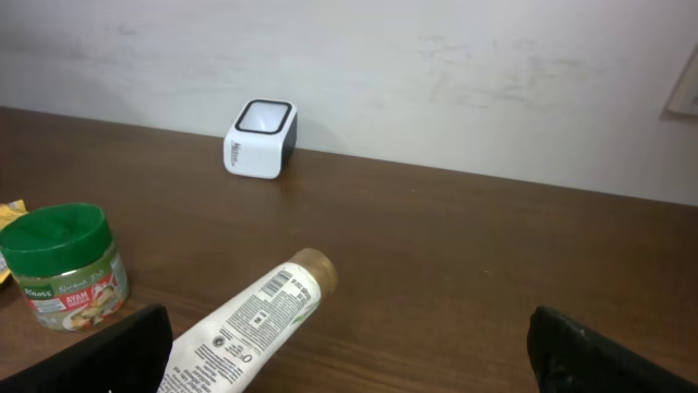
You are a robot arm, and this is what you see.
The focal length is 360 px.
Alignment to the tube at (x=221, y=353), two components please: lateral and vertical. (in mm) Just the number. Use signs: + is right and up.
(-84, -124)

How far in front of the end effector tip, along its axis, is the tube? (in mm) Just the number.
99

